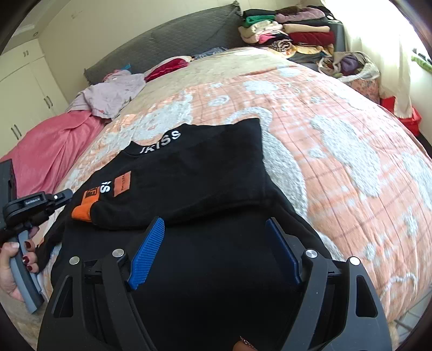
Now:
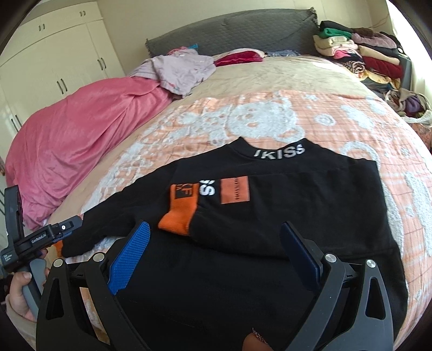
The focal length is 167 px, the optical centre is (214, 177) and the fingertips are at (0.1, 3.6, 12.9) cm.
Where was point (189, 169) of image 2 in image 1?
[98, 178]
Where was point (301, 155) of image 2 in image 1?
[177, 139]
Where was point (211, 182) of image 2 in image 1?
[108, 182]
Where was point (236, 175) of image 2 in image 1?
[124, 172]
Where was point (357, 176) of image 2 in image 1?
[226, 139]
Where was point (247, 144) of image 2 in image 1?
[137, 145]
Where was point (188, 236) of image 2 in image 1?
[91, 222]
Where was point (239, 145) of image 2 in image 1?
[131, 148]
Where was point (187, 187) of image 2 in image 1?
[93, 189]
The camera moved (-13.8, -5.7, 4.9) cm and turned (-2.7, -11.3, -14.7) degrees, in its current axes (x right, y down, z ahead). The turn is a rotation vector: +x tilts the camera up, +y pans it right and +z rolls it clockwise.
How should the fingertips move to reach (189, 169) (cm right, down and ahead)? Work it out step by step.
In image 1: (98, 178)
Lens distortion: too large to triangulate
Depth ≈ 29.8 cm
Right of the camera ≈ -4.6 cm
Down from the camera ≈ -1.3 cm
From the fingertips = (right, down, depth) − fingertips = (-4.6, -1.3, 29.8) − (0.1, 3.6, 12.9) = (-4.7, -4.9, 16.9) cm
Between the fingers? no
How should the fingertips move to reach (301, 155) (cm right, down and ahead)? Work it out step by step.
In image 1: (177, 139)
Lens distortion: too large to triangulate
Depth ≈ 25.6 cm
Right of the camera ≈ 14.9 cm
Down from the camera ≈ -3.8 cm
From the fingertips = (right, down, depth) − fingertips = (14.9, -3.8, 25.6) − (0.1, 3.6, 12.9) = (14.8, -7.4, 12.7) cm
Between the fingers? no
